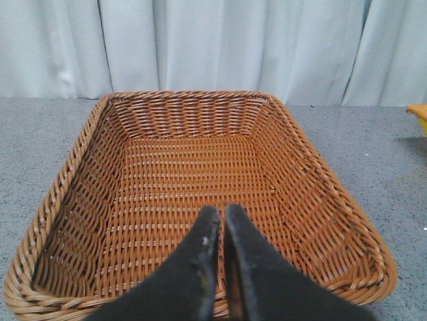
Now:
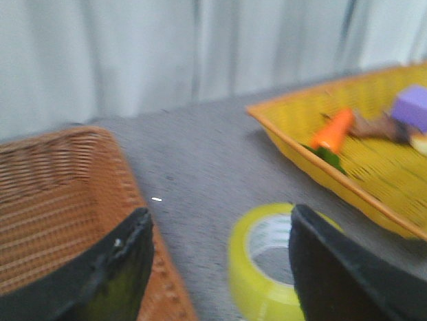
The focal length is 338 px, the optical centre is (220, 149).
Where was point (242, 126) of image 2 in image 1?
[392, 131]
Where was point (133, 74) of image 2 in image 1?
[295, 64]
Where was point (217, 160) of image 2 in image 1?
[367, 152]
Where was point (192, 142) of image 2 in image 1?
[340, 133]
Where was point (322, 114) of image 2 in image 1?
out of view
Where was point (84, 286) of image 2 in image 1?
on the gripper
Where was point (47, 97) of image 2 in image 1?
[221, 72]
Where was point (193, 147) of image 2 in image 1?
[341, 137]
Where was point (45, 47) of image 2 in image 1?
[233, 28]
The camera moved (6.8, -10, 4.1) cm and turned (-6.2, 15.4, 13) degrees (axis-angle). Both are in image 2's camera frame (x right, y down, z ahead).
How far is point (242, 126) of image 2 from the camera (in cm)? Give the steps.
Same point in image 1: (392, 131)
Lens distortion: small
Corrected for the turn = (392, 131) rotated by (6.2, -15.4, -13) degrees = (280, 71)
Disparity in y = 71 − 126 = -55 px
Pixels from centre = 71 − 149 = -78 px
Depth = (focal length × move down − pixels from centre × move ahead) / disparity = (338 × (-10) − (-78) × 4.1) / (-55) = (-3380 − (-319.8)) / (-55) = -3060.2 / (-55) = 55.6 cm
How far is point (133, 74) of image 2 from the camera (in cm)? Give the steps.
Same point in image 1: (295, 64)
Lens distortion: small
Corrected for the turn = (295, 64) rotated by (6.2, -15.4, -13) degrees = (179, 21)
Disparity in y = 21 − 74 = -53 px
Pixels from centre = 21 − 149 = -128 px
Depth = (focal length × move down − pixels from centre × move ahead) / disparity = (338 × (-10) − (-128) × 4.1) / (-53) = (-3380 − (-524.8)) / (-53) = -2855.2 / (-53) = 53.9 cm
